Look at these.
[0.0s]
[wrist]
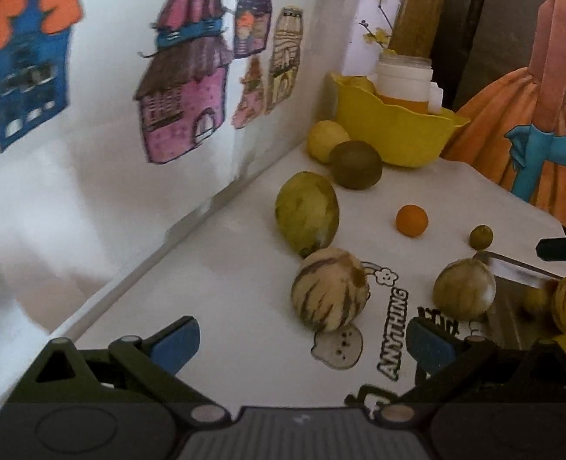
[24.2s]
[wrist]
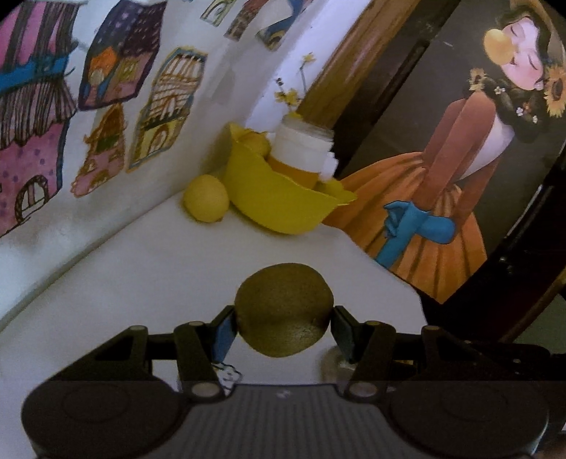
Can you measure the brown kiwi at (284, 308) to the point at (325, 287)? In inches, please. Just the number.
1.1
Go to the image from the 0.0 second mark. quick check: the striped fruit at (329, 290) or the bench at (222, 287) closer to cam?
striped fruit
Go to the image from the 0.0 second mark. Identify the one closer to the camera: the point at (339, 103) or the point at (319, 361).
point at (319, 361)
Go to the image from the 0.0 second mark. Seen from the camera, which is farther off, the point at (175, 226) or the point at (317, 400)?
point at (175, 226)
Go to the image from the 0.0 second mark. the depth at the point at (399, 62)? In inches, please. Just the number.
14.7
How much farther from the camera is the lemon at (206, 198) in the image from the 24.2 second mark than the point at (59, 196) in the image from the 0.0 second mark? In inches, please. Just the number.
7.2
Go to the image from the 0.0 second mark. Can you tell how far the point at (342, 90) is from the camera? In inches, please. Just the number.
16.2
